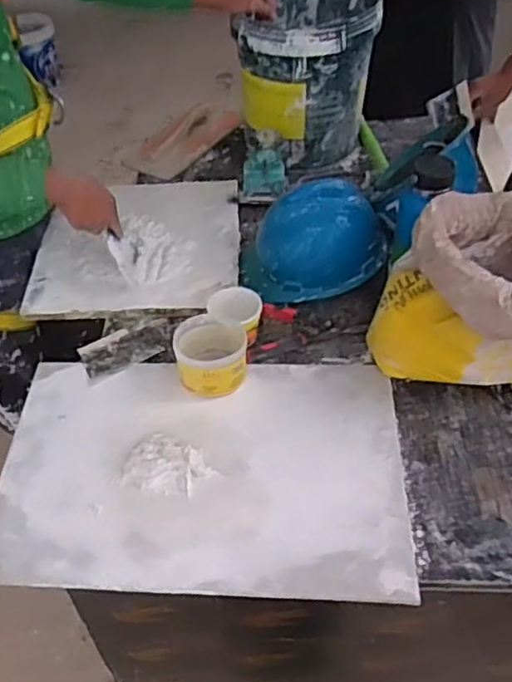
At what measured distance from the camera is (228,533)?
2.954 feet

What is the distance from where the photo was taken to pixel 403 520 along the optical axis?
912 millimetres

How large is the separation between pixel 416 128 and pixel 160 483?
113.6 centimetres

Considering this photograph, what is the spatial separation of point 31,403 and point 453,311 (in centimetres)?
68.5

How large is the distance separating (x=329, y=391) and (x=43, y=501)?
481 millimetres

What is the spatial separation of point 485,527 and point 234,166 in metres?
1.050

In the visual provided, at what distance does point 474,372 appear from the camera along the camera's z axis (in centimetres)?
104.9

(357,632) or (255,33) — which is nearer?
(357,632)

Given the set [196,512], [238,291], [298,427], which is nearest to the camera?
[196,512]

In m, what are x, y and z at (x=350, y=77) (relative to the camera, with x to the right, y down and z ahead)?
(0.189, -0.535, 1.436)

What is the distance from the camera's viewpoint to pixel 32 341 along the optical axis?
152.4cm

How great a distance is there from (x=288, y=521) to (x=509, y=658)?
0.391 m

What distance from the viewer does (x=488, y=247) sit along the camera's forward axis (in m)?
1.152

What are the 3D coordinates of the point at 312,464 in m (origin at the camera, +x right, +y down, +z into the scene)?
(0.083, 0.185, 0.978)

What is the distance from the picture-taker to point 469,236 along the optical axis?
1.145 metres

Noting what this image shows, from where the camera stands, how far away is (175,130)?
5.646 ft

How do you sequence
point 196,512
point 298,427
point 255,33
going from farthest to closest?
point 255,33 > point 298,427 > point 196,512

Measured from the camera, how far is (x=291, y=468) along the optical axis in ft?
3.195

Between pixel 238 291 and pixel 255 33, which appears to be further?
pixel 255 33

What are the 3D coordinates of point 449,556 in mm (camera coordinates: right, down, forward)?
(256, 288, 885)

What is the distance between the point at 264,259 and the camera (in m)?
1.257

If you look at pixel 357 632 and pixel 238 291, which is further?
pixel 238 291

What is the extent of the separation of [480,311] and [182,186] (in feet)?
2.518
